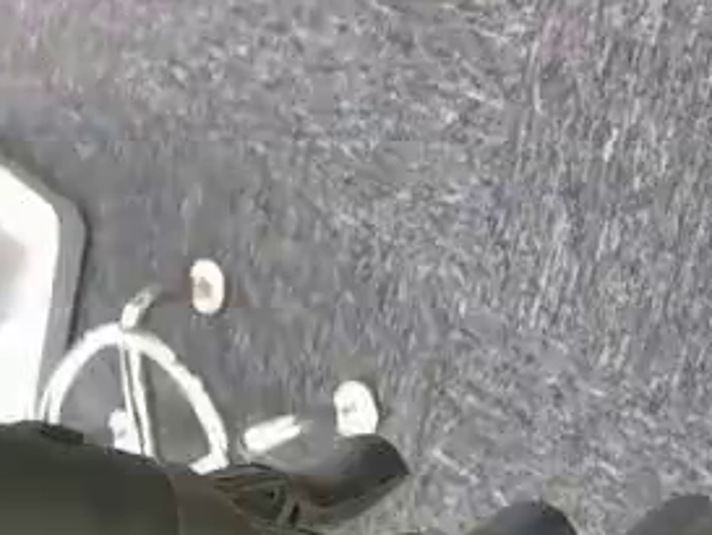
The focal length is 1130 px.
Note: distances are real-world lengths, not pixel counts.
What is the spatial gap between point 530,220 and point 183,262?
42.0 cm

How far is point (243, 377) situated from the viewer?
106.1 cm

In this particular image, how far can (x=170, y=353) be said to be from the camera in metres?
1.095

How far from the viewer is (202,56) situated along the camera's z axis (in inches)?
41.98

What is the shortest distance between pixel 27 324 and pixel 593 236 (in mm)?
708

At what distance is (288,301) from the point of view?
1.005 meters

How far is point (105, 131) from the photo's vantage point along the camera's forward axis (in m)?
1.184

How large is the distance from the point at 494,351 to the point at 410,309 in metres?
0.089

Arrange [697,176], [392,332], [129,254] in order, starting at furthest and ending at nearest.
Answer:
[129,254] → [392,332] → [697,176]

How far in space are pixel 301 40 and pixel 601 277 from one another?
0.357 meters

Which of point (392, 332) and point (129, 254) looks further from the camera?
point (129, 254)

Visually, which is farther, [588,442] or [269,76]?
[269,76]

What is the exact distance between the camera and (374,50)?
0.907 m

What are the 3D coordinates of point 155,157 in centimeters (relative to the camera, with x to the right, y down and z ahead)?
(-18.9, -10.7, 112.9)

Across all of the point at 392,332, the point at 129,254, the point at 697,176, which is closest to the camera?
the point at 697,176

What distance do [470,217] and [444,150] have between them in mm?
57

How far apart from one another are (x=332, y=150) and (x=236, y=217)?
0.471 feet

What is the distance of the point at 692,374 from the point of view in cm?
71.5

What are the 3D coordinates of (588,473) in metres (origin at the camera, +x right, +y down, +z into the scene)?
(0.164, 0.145, 0.785)

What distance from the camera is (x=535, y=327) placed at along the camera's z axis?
2.649 feet

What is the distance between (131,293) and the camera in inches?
46.19

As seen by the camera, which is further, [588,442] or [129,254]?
[129,254]

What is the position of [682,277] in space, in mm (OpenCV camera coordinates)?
(213, 7, 716)
